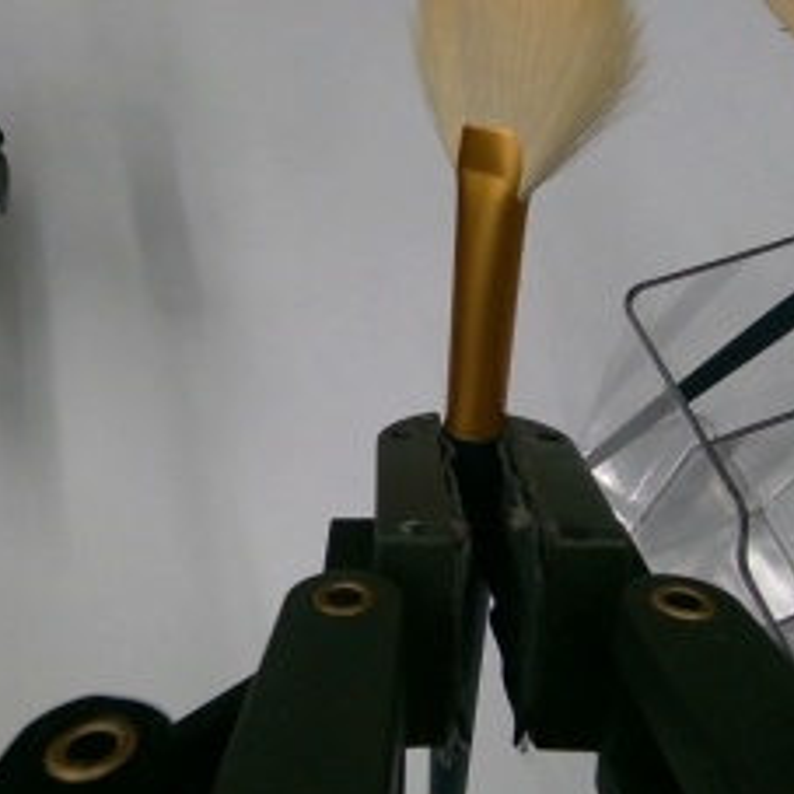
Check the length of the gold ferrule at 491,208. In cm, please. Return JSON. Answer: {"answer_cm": 3.6}
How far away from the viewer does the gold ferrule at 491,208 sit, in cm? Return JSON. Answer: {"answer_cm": 8.5}
